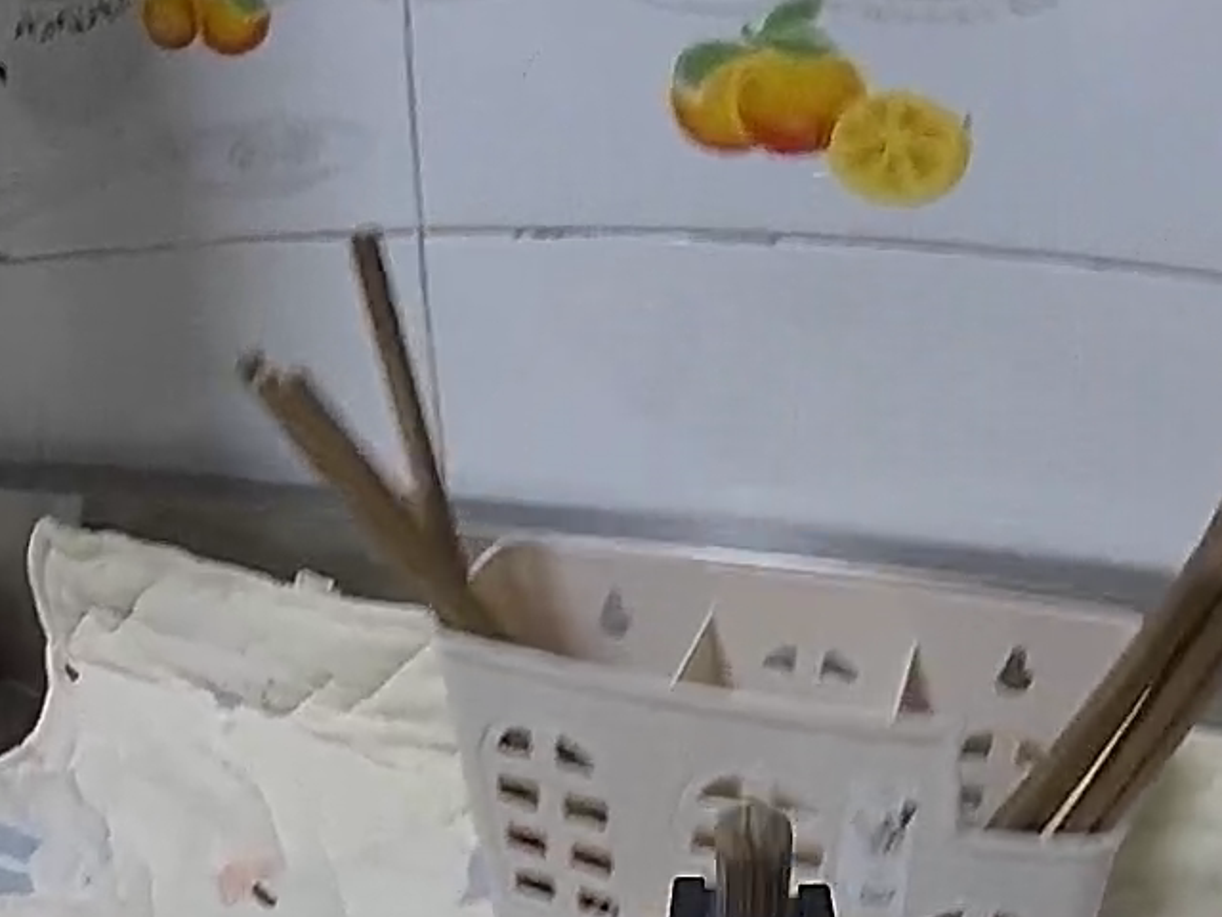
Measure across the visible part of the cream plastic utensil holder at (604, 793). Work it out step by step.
Physical span ≈ 18.4 cm
Edge pixels: (461, 743), (1115, 852)
Span in the image = √((1115 - 461)² + (852 - 743)²) = 663 px
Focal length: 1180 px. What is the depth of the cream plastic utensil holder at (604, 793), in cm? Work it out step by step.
Distance = focal length · physical span / span in the image = 1180 · 18.4 / 663 = 32.7 cm
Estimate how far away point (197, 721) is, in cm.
48.4
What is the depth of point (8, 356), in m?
0.491
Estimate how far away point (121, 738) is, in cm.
47.7
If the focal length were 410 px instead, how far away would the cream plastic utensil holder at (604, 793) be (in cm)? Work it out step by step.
Distance = focal length · physical span / span in the image = 410 · 18.4 / 663 = 11.4 cm
